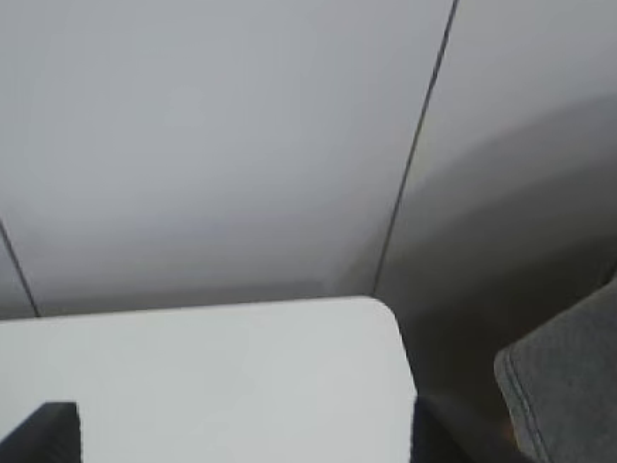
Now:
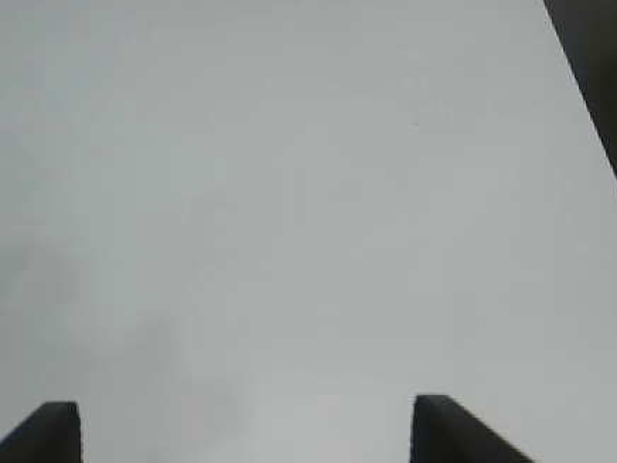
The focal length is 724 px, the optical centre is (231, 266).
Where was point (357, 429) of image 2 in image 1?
out of view
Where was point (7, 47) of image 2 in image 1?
out of view
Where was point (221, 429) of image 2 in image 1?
out of view
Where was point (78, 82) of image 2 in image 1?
out of view
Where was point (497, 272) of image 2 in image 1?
out of view
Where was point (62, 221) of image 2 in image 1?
out of view
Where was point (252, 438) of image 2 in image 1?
out of view
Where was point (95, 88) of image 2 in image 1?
out of view
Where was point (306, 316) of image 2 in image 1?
out of view
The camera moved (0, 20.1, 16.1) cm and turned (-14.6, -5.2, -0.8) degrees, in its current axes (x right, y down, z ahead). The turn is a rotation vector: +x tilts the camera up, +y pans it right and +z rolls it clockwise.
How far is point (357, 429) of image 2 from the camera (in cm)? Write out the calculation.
In image 1: out of view, so can't triangulate
Depth ≈ 37.0 cm
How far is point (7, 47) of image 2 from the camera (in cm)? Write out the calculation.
In image 1: out of view, so can't triangulate
Depth ≈ 59.6 cm
